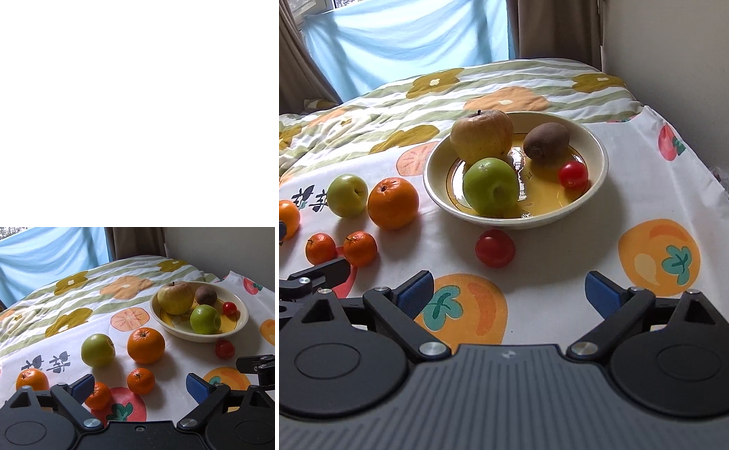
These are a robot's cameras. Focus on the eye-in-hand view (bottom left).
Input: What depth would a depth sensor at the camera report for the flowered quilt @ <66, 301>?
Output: 0.866 meters
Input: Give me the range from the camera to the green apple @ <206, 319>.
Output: 0.237 meters
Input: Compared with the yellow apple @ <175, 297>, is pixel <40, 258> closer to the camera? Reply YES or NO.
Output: NO
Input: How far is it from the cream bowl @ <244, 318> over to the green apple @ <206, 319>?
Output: 0.085 meters
